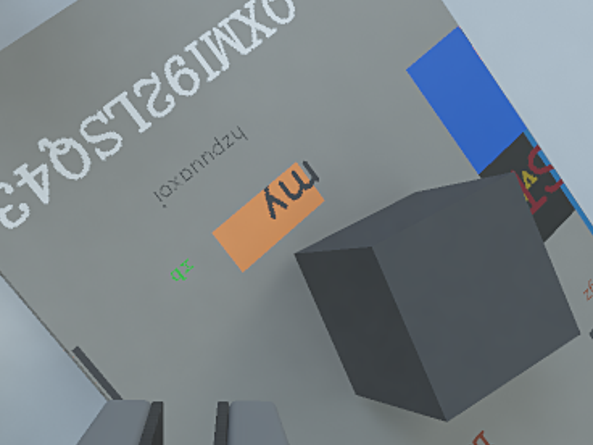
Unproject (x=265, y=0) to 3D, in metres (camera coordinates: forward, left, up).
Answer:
(0.201, 0.009, 0.060)

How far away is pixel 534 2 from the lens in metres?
0.269

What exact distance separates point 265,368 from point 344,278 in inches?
1.36

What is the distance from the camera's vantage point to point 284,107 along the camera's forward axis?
201 millimetres

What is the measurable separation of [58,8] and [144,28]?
0.032m

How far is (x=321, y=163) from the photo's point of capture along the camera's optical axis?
0.204m

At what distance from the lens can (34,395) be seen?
19.2 centimetres

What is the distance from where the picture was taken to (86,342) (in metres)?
0.176

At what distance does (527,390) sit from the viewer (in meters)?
0.226

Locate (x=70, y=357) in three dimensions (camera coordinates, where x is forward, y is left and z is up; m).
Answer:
(0.195, 0.060, -0.036)

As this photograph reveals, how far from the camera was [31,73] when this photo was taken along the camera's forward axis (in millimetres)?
175

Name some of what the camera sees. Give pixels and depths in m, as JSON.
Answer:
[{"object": "book", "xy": [253, 158], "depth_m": 0.196}, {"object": "cube", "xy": [440, 295], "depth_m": 0.166}]

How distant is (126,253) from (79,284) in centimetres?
1.3

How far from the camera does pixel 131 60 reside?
18.5 cm
